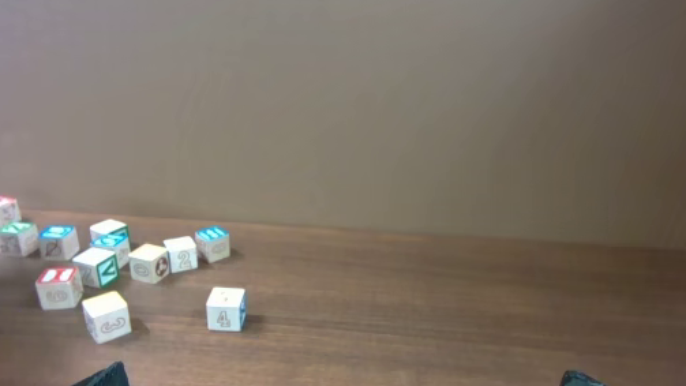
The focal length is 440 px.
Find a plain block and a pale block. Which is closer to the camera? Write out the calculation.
Plain block: at (180, 246), depth ≈ 49.7 cm
Pale block: at (105, 307), depth ≈ 38.3 cm
Depths: 38.3 < 49.7
Answer: pale block
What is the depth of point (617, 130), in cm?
58.3
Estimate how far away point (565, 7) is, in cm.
52.3
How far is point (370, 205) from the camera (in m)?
0.630
